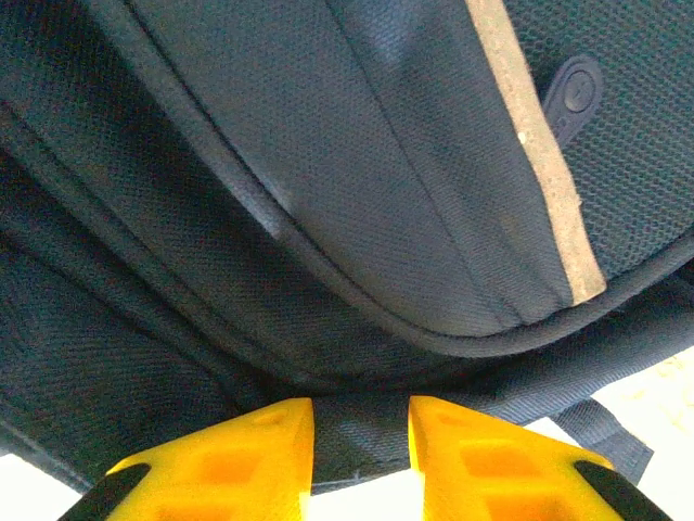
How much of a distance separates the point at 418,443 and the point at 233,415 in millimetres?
45

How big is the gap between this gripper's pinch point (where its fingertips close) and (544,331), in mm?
47

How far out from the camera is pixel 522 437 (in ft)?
0.23

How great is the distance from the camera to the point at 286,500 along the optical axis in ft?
0.23

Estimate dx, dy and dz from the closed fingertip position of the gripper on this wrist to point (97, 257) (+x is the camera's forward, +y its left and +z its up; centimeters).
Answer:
(-0.9, 5.1, 3.5)

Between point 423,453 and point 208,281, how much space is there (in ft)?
0.17

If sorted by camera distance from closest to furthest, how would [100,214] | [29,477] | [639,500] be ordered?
[639,500] < [100,214] < [29,477]

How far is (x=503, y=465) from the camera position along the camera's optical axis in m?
0.07

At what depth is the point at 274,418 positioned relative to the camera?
0.259ft

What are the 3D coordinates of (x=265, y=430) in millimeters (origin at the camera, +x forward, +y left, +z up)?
(74, 14, -30)

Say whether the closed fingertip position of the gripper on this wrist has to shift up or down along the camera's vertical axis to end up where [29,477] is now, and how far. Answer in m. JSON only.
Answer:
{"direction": "down", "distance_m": 0.030}

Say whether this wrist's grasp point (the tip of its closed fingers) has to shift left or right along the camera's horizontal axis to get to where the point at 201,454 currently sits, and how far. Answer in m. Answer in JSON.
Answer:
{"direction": "left", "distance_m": 0.025}

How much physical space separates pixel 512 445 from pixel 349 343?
42mm

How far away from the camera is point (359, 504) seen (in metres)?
0.18

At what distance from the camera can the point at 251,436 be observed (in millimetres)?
72

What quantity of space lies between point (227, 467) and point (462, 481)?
38 millimetres

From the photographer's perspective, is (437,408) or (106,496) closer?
(106,496)

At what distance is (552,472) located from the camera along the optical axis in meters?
0.06

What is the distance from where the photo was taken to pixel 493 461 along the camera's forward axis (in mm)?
71

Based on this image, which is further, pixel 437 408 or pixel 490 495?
pixel 437 408

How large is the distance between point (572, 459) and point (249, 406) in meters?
0.07

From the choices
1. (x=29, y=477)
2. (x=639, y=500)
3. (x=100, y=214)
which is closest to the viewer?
(x=639, y=500)

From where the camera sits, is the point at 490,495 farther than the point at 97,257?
No

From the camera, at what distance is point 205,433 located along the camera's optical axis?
73 mm

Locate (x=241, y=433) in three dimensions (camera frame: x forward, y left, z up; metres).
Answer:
(0.073, 0.018, -0.030)

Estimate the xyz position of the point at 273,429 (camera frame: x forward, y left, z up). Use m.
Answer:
(0.075, 0.012, -0.030)
